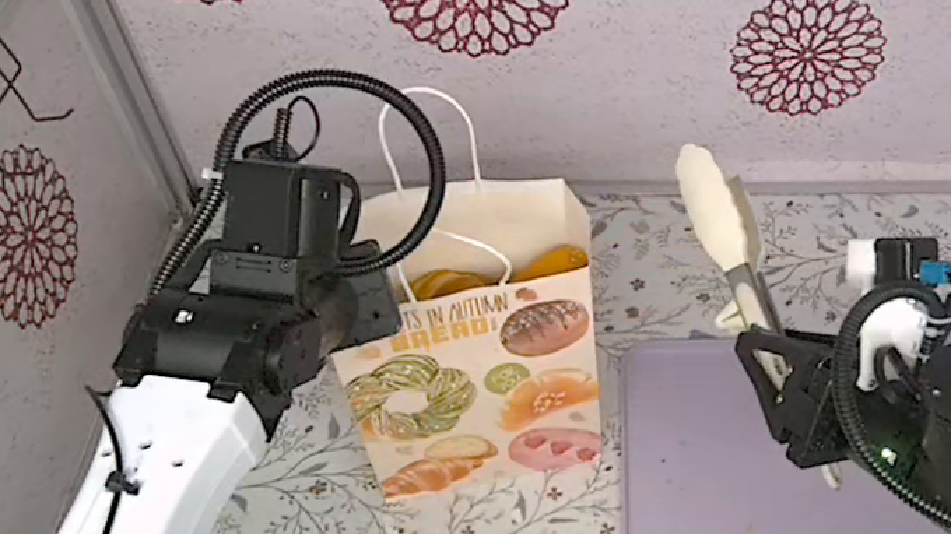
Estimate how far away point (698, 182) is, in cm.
71.7
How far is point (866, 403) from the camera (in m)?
0.61
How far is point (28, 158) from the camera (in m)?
0.98
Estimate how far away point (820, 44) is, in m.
1.14
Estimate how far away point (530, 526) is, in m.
0.97
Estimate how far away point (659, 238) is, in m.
1.19
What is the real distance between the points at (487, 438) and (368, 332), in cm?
24.8
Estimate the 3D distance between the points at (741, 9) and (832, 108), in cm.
18.4
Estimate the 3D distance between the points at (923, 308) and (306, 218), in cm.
35.6
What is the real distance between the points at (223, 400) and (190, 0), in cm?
72.7
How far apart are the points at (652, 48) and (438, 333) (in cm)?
47.5
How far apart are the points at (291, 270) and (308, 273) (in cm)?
2.1
